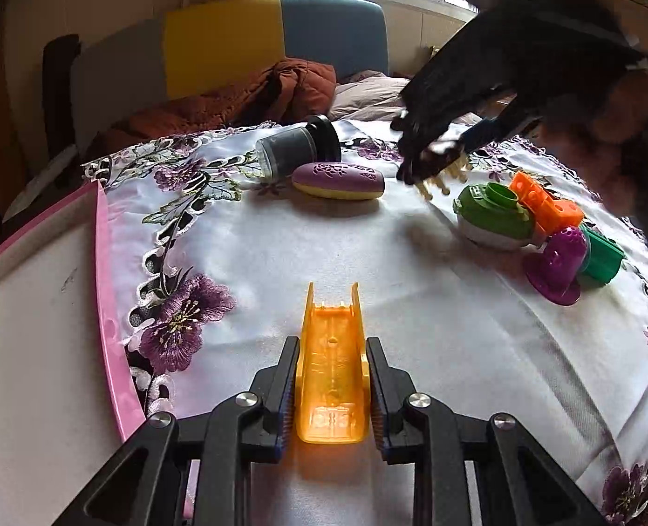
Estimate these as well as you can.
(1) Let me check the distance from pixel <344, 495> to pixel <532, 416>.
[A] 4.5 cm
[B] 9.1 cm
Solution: [B] 9.1 cm
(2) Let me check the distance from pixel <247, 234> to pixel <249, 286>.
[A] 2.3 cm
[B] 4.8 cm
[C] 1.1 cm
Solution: [B] 4.8 cm
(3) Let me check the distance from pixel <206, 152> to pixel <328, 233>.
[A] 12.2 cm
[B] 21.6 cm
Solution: [B] 21.6 cm
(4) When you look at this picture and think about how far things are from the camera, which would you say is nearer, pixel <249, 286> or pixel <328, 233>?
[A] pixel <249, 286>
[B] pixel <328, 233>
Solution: [A] pixel <249, 286>
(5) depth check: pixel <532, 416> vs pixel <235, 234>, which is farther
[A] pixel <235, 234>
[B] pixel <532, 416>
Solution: [A] pixel <235, 234>
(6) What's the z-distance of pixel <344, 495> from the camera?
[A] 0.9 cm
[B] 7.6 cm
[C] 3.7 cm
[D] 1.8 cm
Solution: [B] 7.6 cm
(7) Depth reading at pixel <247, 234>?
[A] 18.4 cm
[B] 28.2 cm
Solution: [A] 18.4 cm
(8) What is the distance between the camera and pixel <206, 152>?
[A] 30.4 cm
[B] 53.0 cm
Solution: [A] 30.4 cm
